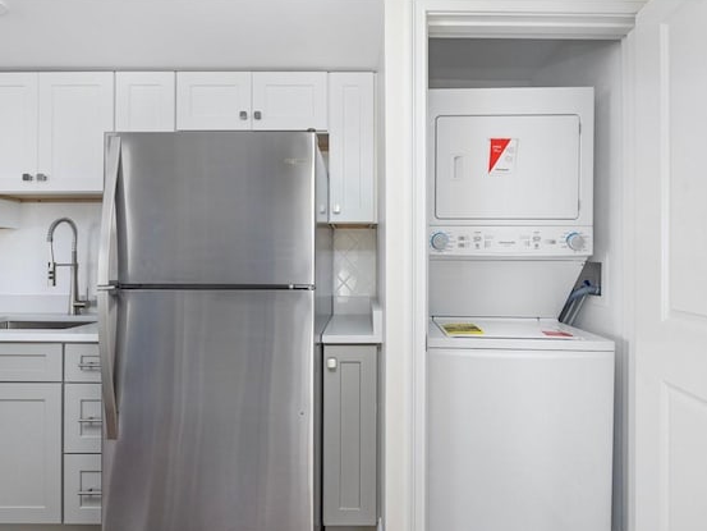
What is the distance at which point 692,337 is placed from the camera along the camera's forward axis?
1032 mm

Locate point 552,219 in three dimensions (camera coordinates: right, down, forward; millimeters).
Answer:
(753, -174, 1576)

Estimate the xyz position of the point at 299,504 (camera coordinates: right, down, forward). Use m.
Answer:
(-0.20, 0.88, 1.58)

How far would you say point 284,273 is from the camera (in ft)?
5.08

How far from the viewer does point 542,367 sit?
145 centimetres

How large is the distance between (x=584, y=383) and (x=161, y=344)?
151cm

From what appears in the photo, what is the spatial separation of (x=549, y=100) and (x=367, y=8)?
0.78 meters

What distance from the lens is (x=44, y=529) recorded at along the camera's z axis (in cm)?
193

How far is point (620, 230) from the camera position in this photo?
151 centimetres

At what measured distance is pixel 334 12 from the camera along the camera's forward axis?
1.68 m

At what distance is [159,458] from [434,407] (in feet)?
3.36

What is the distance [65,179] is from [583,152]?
7.90ft

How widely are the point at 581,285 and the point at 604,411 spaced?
0.55 metres

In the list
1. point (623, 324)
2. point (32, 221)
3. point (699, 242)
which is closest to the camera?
point (699, 242)

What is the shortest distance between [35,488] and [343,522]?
1344 millimetres

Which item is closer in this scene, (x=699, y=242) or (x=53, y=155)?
(x=699, y=242)

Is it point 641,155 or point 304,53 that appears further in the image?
point 304,53

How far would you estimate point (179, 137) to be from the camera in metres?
1.57

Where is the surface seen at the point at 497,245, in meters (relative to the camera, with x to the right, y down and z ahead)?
(0.55, -0.08, 1.59)

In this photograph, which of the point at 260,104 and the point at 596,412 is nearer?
the point at 596,412

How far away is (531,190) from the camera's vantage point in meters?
1.58

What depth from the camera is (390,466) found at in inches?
54.3

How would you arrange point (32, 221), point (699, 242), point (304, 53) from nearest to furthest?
point (699, 242), point (304, 53), point (32, 221)
